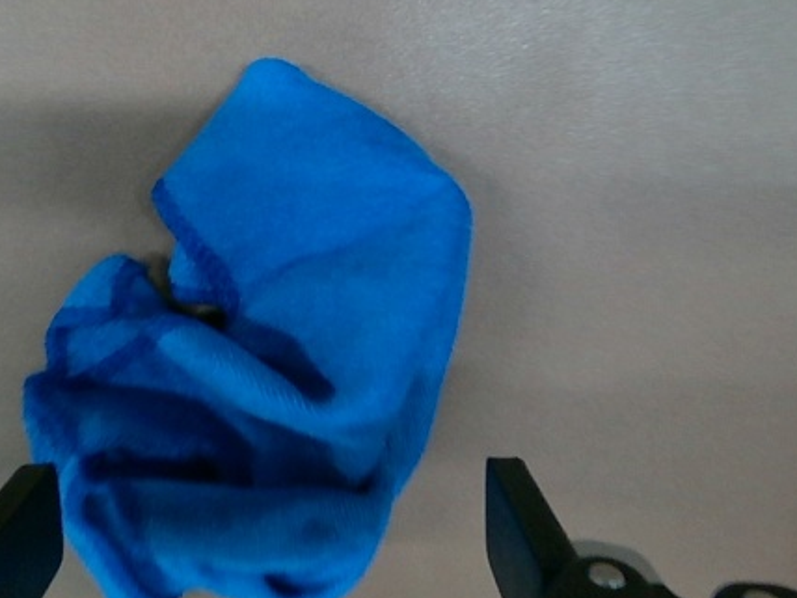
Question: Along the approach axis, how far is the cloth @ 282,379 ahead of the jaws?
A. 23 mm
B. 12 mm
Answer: B

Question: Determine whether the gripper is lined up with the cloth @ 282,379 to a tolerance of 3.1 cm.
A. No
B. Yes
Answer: B

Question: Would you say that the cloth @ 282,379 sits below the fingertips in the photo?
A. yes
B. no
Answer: B

